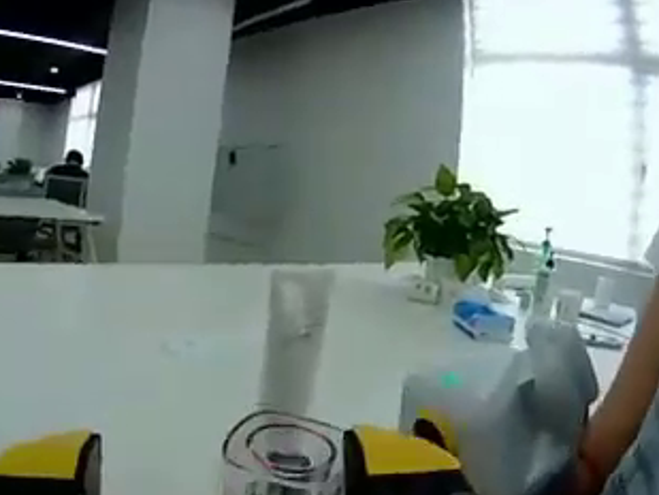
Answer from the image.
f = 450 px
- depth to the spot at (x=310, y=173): 3.37 m
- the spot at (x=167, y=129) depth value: 2.81 m
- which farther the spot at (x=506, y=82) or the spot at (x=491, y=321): the spot at (x=506, y=82)
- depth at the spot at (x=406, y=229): 1.33 m
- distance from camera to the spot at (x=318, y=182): 3.31 m
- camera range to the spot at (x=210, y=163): 3.11 m
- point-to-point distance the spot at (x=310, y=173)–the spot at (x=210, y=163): 0.76 m
